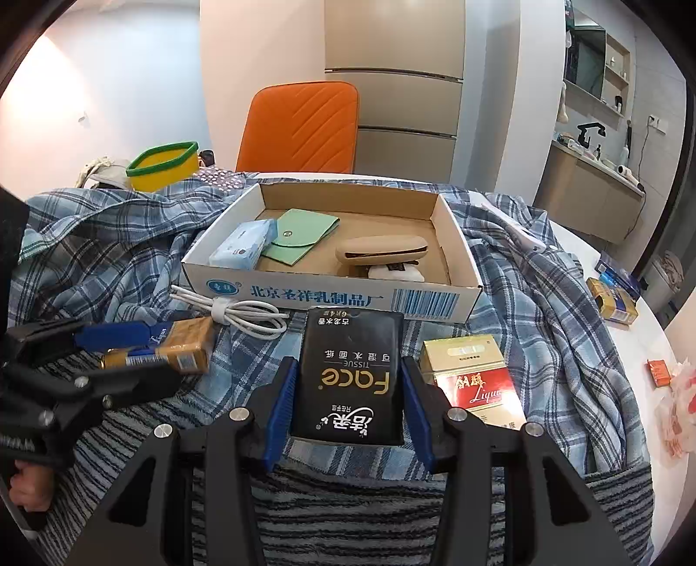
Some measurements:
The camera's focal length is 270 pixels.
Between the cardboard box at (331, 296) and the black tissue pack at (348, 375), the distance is 10 cm.
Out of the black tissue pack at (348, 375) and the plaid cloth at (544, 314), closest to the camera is the black tissue pack.
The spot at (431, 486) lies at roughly 10 cm from the camera.
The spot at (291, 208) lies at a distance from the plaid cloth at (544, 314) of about 33 cm.
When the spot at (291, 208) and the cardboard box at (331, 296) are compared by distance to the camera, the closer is the cardboard box at (331, 296).
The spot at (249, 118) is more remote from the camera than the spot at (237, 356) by 43 cm.
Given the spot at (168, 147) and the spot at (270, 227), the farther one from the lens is the spot at (168, 147).
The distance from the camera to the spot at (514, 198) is 38 cm.
